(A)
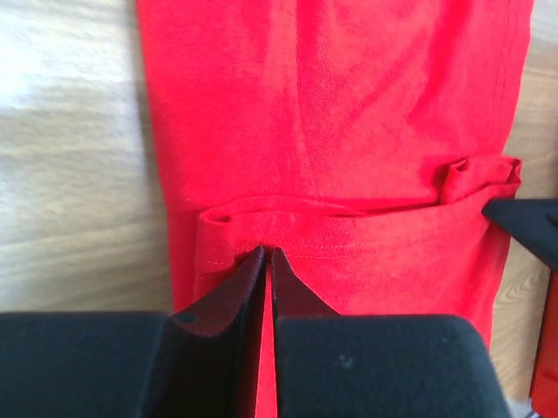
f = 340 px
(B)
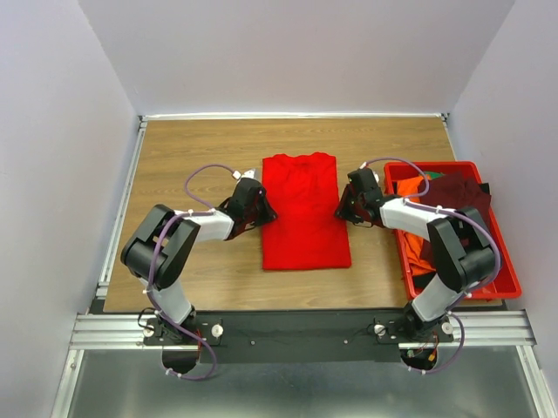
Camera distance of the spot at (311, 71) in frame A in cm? The depth is 15.1cm.
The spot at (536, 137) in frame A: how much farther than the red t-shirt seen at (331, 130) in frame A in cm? Around 12.9cm, I think.
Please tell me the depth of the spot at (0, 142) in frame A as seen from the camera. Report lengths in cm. Roughly 10.2cm.
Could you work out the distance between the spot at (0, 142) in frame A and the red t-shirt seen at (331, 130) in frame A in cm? They're about 12.6cm apart.
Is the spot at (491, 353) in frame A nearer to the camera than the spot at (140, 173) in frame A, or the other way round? It looks like the spot at (140, 173) in frame A is nearer.
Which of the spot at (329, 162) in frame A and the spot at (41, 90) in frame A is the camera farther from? Probably the spot at (329, 162) in frame A.
